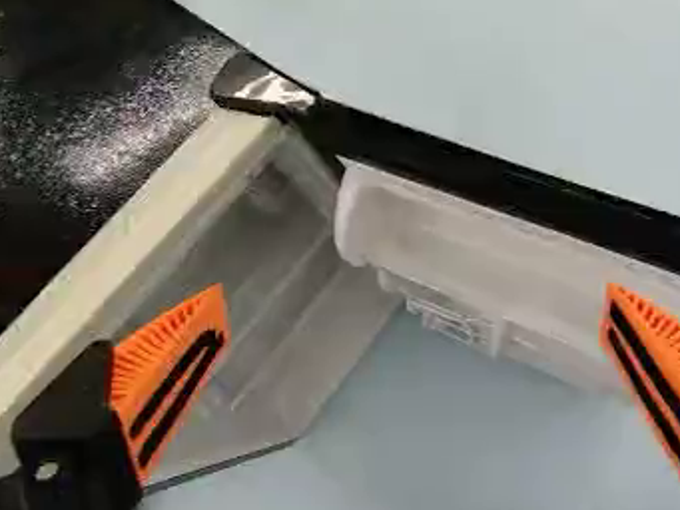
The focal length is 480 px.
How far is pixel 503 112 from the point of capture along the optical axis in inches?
46.16

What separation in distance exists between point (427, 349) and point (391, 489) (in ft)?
0.919

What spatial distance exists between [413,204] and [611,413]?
0.804 meters

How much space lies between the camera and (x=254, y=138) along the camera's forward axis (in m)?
0.386

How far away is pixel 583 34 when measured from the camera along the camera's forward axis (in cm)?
115.4

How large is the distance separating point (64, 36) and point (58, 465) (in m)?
0.491

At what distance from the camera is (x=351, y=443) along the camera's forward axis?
107.1cm

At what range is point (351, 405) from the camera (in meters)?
1.091

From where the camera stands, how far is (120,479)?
5.34 inches

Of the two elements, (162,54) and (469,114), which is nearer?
(162,54)

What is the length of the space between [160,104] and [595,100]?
1087 millimetres

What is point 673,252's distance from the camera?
0.285 m

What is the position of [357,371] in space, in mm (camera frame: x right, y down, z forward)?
(46, 254, 1105)

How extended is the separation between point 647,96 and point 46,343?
1280 mm

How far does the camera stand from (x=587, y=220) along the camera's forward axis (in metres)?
0.305

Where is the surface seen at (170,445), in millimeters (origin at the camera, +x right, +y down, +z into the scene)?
(-208, 236, 675)

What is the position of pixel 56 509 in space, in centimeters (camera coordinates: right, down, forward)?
(-5.7, 5.1, 11.3)

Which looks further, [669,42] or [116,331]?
[669,42]

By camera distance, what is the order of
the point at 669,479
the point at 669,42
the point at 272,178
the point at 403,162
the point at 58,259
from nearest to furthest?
the point at 403,162 < the point at 58,259 < the point at 272,178 < the point at 669,479 < the point at 669,42

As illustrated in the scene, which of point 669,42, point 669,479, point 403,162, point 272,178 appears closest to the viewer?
point 403,162

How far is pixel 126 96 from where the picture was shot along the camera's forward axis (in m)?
0.438

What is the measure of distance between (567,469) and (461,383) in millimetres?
256

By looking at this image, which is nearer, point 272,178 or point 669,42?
point 272,178
